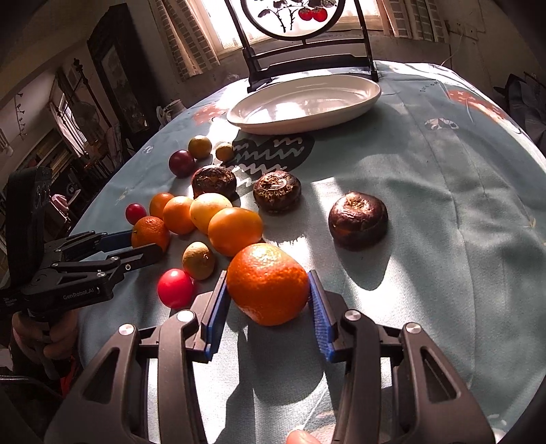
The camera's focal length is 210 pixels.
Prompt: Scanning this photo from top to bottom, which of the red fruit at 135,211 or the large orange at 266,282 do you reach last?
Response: the large orange

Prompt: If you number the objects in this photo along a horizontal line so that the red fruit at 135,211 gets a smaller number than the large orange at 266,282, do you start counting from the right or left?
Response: left

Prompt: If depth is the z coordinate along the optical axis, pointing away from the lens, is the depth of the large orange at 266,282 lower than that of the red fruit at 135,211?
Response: yes

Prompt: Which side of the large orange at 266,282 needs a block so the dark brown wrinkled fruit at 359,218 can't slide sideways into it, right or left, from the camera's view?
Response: right

